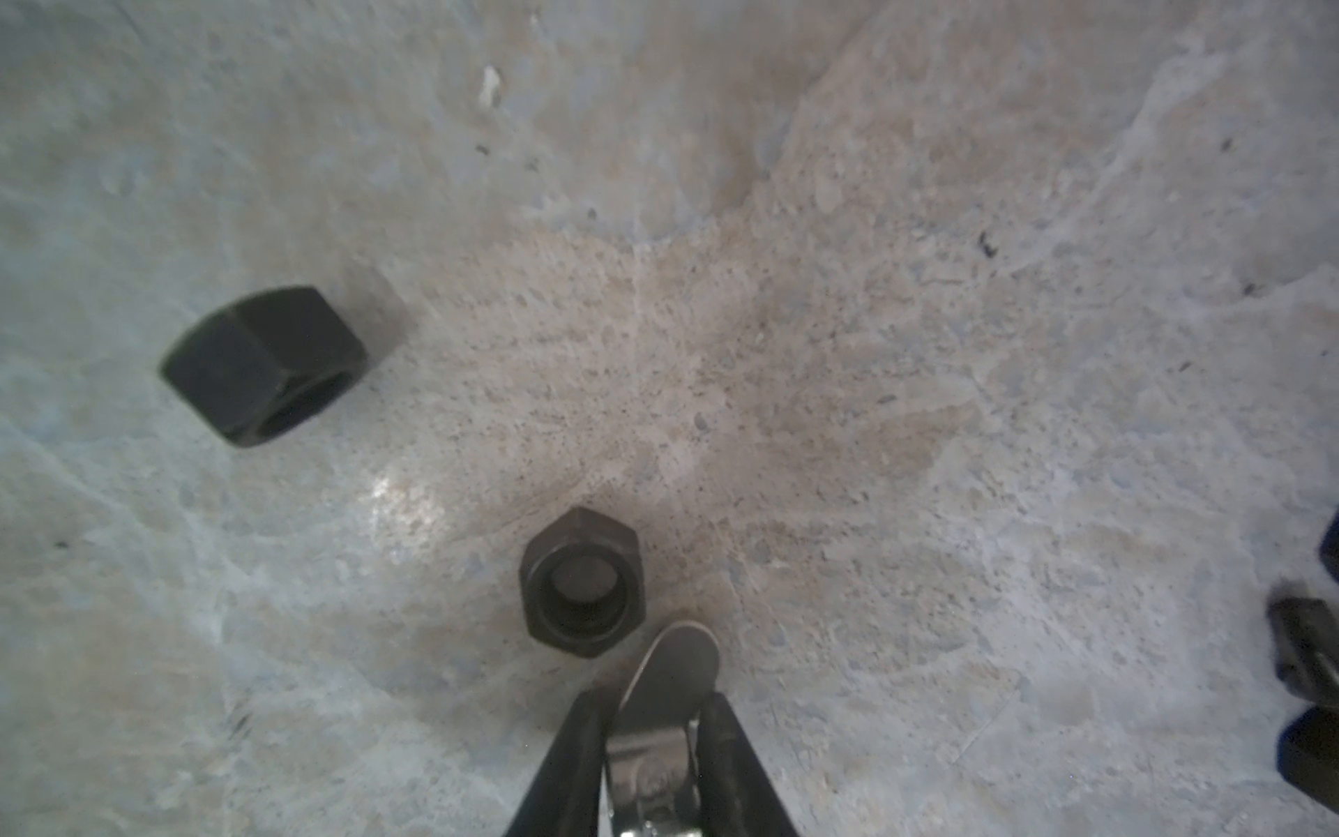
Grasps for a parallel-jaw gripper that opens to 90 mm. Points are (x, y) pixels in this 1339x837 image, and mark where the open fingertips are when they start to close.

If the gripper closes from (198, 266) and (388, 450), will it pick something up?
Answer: Yes

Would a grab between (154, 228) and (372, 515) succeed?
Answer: Yes

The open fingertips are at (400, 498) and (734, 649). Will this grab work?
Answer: Yes

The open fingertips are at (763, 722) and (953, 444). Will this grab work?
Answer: No

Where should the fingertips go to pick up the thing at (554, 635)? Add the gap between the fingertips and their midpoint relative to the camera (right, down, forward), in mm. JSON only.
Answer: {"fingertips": [[459, 573], [702, 574]], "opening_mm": 44, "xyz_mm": [-12, 22, 85]}

